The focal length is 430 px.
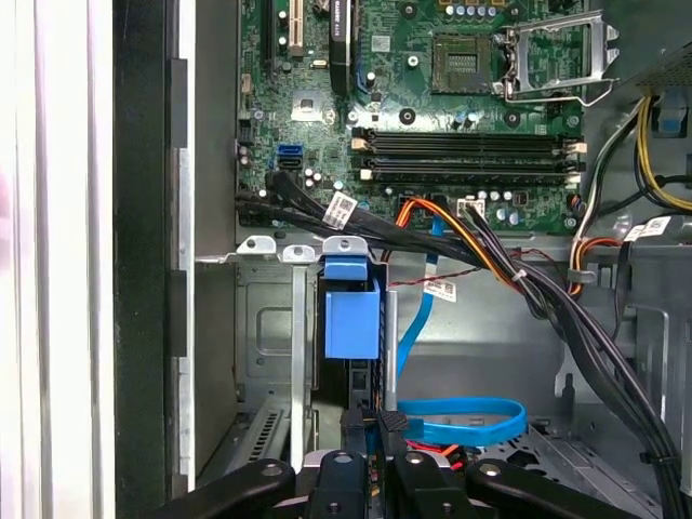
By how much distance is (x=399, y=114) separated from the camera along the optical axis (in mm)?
304

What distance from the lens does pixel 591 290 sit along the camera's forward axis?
0.903 feet

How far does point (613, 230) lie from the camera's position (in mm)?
313

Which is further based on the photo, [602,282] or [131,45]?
[602,282]

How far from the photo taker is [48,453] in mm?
334

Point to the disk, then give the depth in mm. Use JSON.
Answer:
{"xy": [354, 314], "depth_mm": 168}

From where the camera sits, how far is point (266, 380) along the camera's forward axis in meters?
0.320

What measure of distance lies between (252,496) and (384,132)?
255 mm

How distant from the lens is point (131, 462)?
153 mm

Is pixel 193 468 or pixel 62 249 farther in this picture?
pixel 62 249

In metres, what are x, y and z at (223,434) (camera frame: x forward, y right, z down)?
(0.273, -0.077, 0.108)

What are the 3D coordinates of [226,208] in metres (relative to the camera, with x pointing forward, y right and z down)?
(0.279, -0.077, -0.038)

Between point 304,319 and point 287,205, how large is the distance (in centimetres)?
11.0

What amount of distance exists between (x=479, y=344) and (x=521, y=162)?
5.42 inches

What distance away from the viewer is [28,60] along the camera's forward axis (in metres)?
0.324

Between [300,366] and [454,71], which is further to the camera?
[454,71]

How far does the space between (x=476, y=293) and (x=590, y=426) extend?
119 mm

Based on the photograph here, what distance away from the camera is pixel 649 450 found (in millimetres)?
197

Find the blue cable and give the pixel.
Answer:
[465,436]
